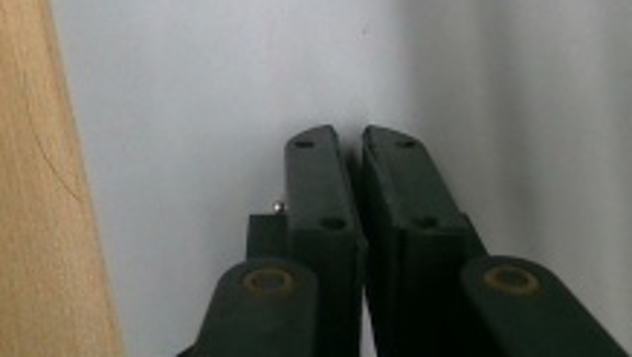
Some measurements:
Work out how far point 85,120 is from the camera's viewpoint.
10.9 cm
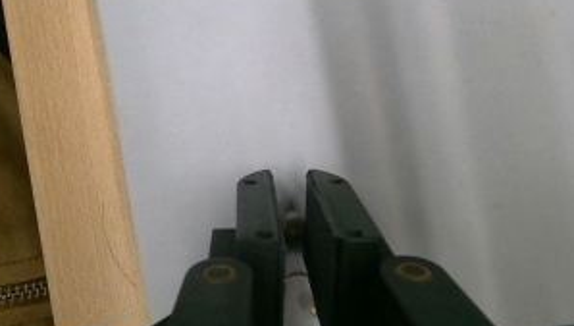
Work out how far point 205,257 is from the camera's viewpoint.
11.2 cm
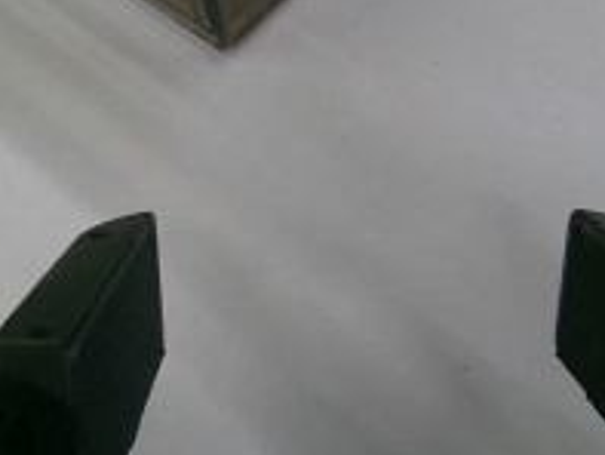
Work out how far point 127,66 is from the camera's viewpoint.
15.9 cm
